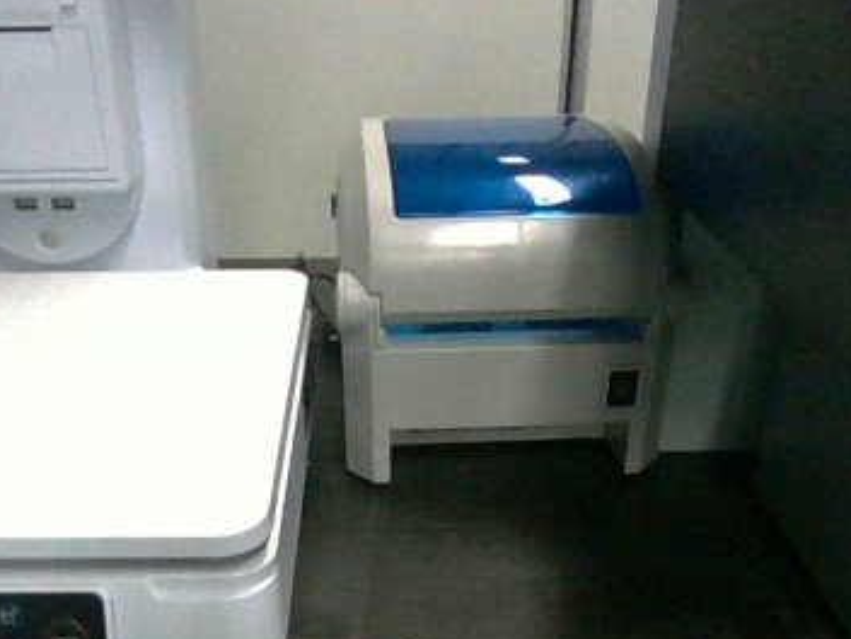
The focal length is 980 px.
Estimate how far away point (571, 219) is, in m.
0.478
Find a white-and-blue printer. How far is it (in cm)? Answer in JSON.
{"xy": [511, 284], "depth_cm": 48.3}
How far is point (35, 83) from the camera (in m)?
0.563
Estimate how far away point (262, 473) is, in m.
0.385
